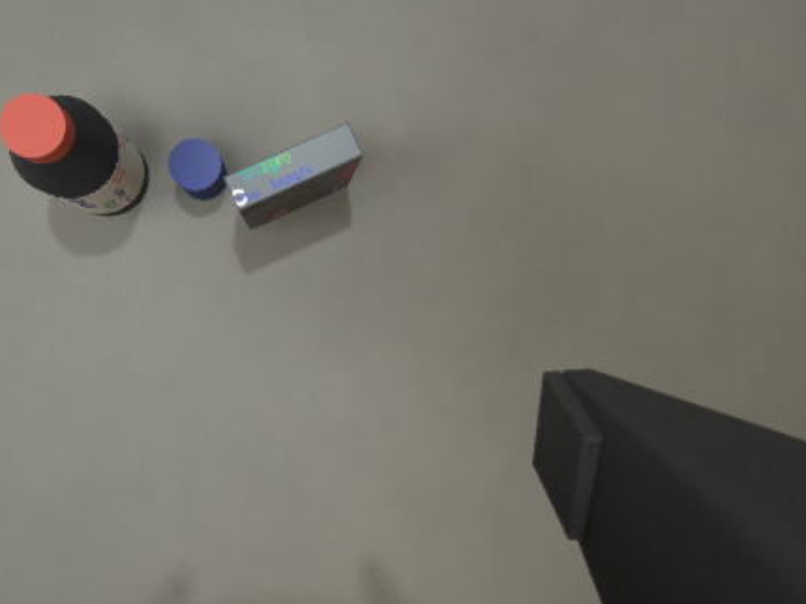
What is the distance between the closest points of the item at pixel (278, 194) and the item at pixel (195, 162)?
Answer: ~13 millimeters
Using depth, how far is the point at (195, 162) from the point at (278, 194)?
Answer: ~79 millimeters
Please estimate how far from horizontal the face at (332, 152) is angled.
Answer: ~0°
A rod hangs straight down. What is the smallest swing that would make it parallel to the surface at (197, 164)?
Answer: ~90°
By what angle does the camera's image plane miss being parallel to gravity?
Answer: ~80°
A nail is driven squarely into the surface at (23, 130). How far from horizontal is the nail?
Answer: ~90°
